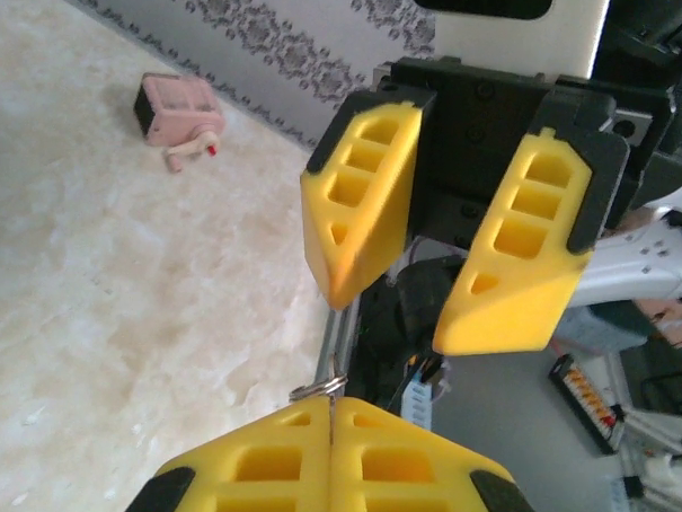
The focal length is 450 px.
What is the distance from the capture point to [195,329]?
1.354 ft

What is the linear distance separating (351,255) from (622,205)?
0.10 meters

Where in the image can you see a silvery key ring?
(318, 385)

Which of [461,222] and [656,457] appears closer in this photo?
[461,222]

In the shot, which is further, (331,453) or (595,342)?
(595,342)

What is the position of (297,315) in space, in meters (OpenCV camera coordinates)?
(-0.048, 0.065, 0.487)

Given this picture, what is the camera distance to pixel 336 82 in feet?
2.04

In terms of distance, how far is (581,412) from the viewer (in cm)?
69.2

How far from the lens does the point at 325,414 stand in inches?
3.20

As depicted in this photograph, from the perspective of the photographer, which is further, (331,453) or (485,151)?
(485,151)

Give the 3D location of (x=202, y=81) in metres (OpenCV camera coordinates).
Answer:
(-0.159, -0.200, 0.504)

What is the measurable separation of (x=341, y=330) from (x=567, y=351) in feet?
1.59

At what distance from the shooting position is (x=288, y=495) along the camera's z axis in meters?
0.06

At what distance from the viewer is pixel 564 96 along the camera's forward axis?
13.1 cm

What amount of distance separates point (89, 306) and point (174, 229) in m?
0.12

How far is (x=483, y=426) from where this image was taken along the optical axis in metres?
0.57

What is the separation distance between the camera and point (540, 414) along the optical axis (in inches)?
25.30

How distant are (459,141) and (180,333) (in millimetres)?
330
